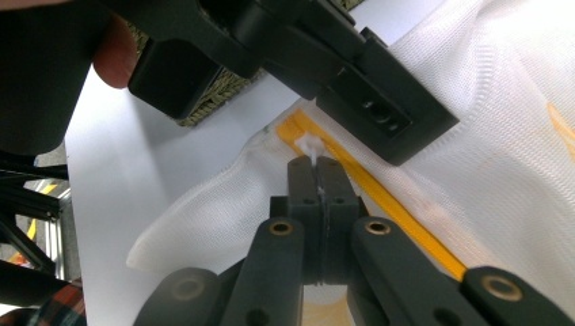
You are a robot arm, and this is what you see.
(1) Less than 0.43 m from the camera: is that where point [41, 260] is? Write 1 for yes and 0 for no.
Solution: 0
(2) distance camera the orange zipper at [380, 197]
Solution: The orange zipper at [380, 197] sits about 0.127 m away.
